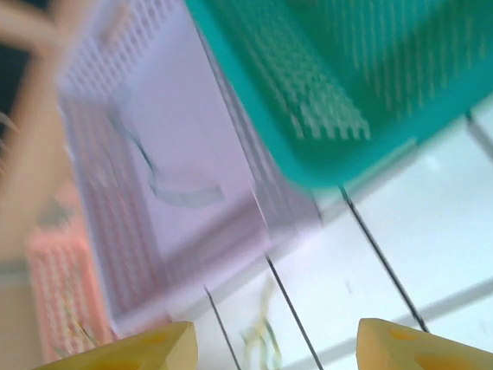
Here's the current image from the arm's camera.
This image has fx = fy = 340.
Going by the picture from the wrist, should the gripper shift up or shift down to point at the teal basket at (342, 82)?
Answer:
Up.
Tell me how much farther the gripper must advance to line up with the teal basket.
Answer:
8.6 inches.
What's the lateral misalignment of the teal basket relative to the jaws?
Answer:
2.2 inches right.
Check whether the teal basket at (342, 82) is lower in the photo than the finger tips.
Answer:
No.
